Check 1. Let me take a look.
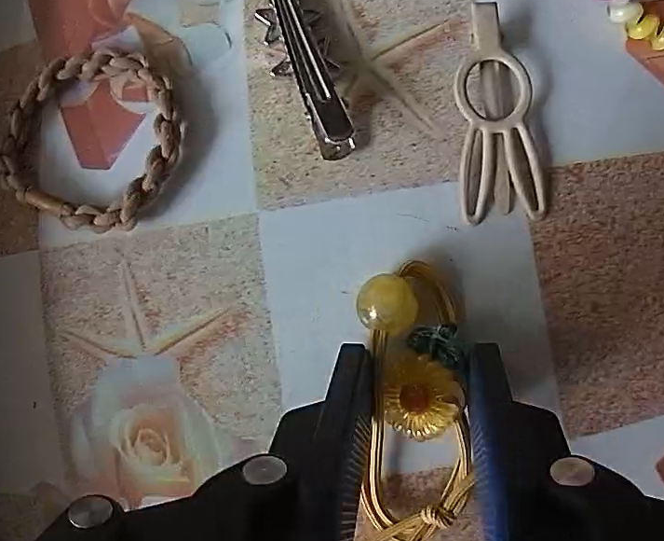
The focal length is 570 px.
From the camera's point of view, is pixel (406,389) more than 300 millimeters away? nope
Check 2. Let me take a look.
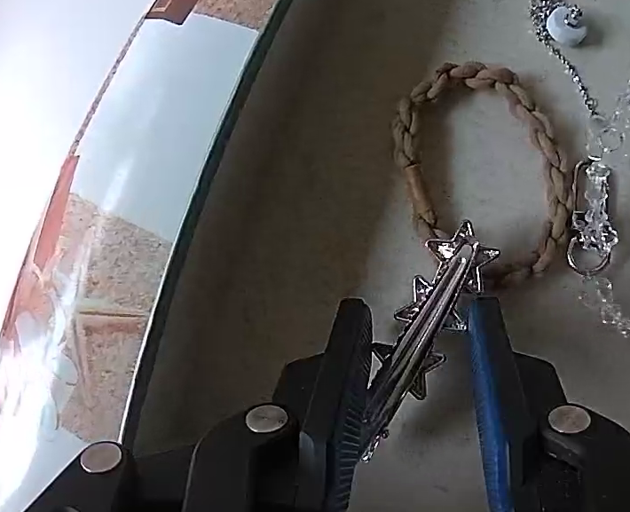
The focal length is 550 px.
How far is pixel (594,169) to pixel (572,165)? approximately 7 millimeters
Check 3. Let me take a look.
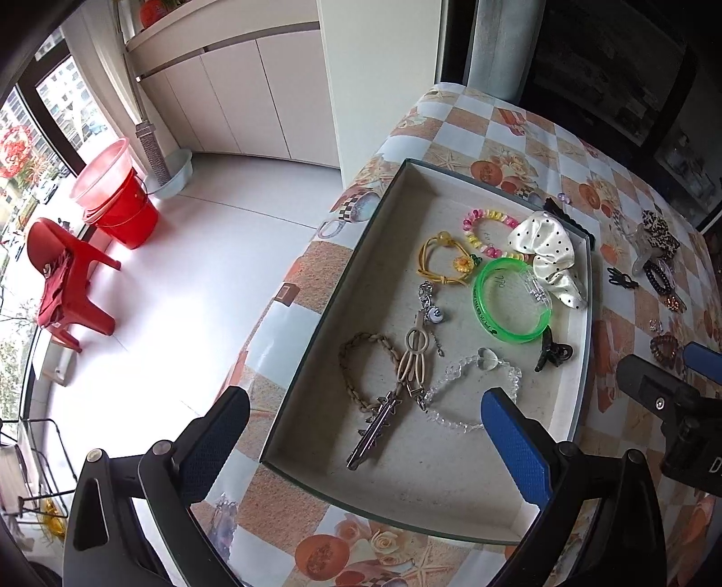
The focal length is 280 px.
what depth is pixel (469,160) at approximately 295 millimeters
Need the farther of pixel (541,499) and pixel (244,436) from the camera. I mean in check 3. pixel (244,436)
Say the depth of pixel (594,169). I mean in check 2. approximately 136 millimeters
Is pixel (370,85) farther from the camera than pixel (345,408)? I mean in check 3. yep
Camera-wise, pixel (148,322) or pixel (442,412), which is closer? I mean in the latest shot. pixel (442,412)
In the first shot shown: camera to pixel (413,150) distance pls approximately 135 millimeters
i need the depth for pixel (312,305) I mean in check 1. approximately 134 millimeters
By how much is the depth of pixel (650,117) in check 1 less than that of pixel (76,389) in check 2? 25 millimeters
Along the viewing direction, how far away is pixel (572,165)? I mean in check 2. approximately 137 millimeters
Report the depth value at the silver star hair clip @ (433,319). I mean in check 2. approximately 130 millimeters
